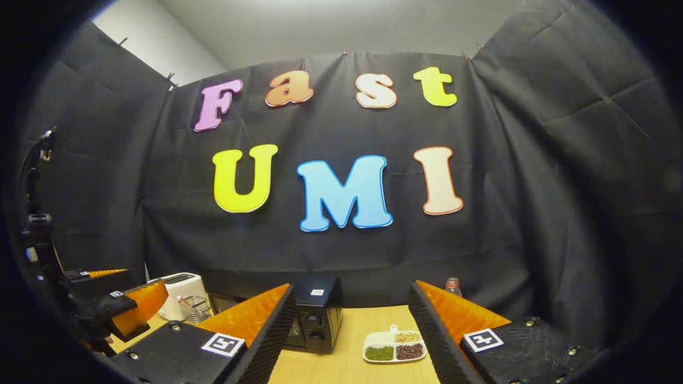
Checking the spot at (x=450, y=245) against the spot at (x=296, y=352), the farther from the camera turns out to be the spot at (x=450, y=245).
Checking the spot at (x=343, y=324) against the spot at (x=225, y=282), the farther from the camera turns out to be the spot at (x=225, y=282).
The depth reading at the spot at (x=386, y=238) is 76 centimetres.
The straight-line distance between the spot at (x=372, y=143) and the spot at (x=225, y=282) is 88 centimetres.
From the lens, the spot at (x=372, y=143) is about 84 centimetres away.
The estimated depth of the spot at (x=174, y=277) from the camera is 61 centimetres.
